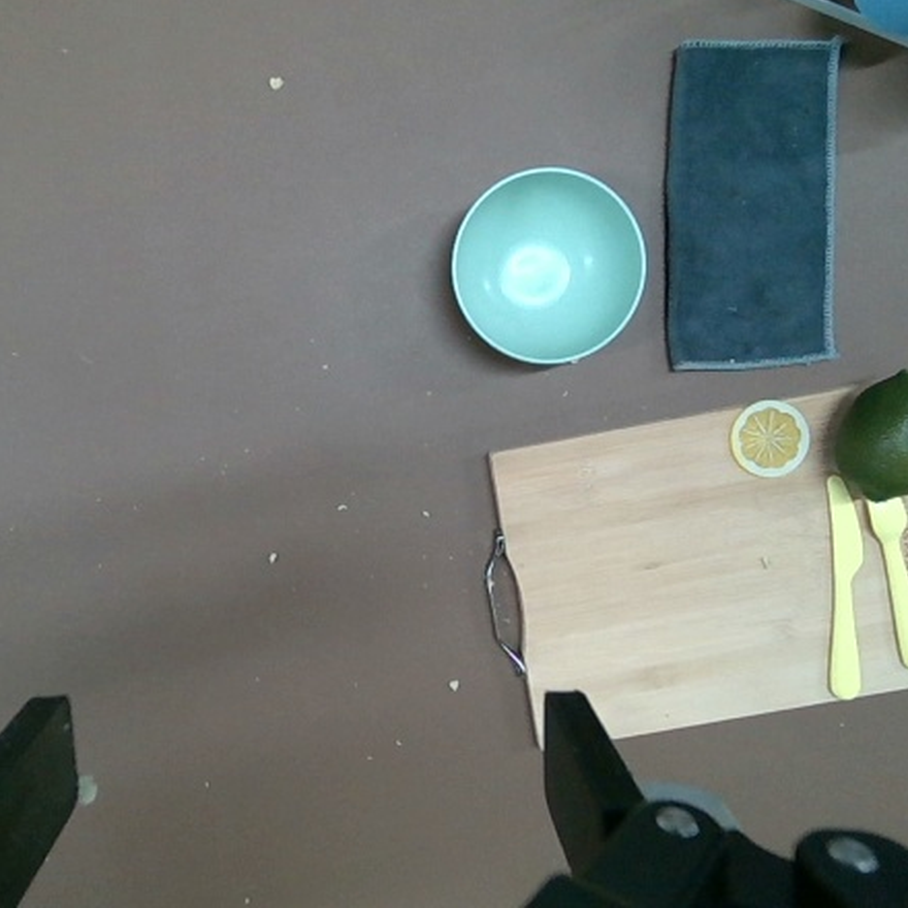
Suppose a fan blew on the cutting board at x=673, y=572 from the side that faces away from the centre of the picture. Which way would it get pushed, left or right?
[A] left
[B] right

A

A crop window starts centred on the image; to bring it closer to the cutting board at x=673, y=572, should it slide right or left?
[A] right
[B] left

A

